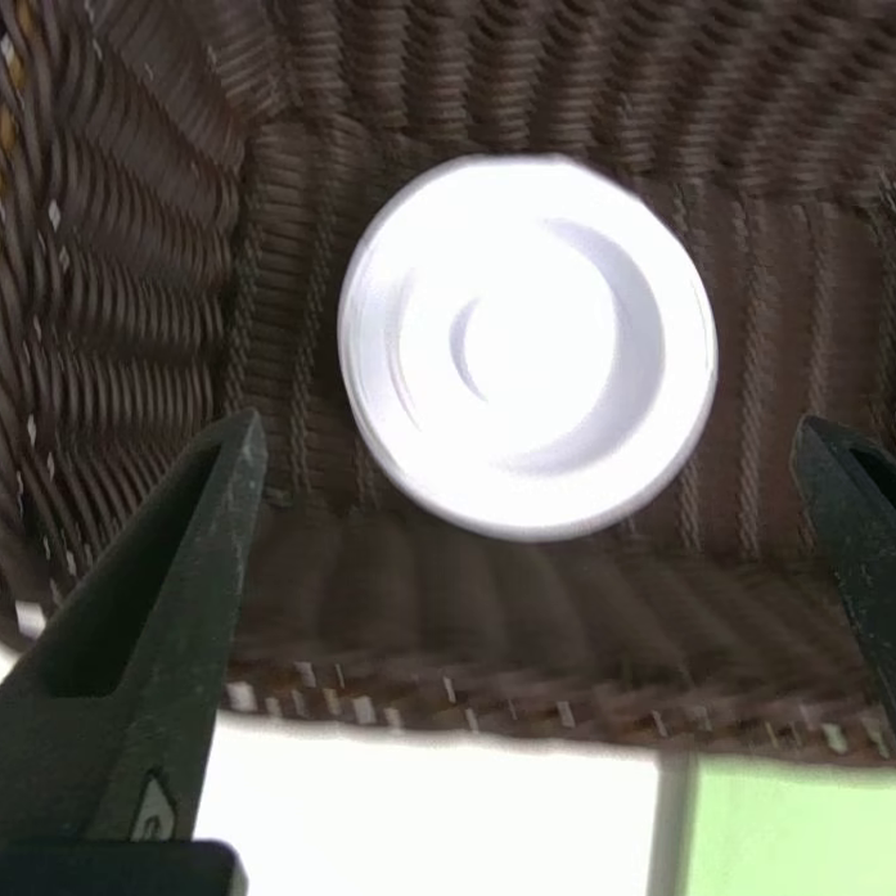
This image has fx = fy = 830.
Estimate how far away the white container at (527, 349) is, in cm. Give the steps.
True size ≈ 11.7 cm
Opposite edges: (527, 157), (527, 540)
Apparent size = 540 - 157 = 383 px
Depth = focal length × true size / apparent size = 830 × 11.7 / 383 = 25.4 cm
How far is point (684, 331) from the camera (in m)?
0.25
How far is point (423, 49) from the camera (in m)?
0.24
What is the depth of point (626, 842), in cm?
27.8
